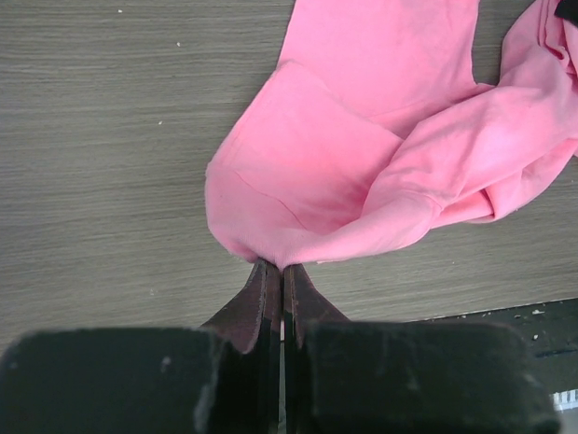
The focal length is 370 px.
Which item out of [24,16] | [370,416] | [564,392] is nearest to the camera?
[370,416]

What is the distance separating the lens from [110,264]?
330mm

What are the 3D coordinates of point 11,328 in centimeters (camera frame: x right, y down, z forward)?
(-24.5, 9.8, 31.9)

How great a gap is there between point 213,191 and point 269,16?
0.568 feet

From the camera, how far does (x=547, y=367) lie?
409 mm

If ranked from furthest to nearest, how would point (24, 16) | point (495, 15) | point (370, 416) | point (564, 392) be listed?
1. point (564, 392)
2. point (495, 15)
3. point (24, 16)
4. point (370, 416)

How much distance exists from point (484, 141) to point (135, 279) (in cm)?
33.1

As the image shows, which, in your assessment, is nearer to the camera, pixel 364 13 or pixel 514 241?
pixel 364 13

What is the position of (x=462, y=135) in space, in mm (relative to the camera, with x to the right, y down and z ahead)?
(149, -69, 312)

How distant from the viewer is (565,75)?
34.9 centimetres

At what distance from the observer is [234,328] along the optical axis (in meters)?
0.08

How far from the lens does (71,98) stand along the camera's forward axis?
1.042 ft

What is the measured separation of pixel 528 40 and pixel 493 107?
11.4cm

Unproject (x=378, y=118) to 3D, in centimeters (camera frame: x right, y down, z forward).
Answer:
(8.8, -9.7, 36.1)

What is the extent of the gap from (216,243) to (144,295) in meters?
0.08

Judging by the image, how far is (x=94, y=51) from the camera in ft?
1.04

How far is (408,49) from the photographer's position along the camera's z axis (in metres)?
0.36

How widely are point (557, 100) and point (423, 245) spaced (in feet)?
0.59

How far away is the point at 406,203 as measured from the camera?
0.928 ft

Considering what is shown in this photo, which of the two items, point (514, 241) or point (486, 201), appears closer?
point (486, 201)

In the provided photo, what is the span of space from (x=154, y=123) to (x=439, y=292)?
330 millimetres

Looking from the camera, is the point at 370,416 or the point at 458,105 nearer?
the point at 370,416

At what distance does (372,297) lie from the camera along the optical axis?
1.223 feet
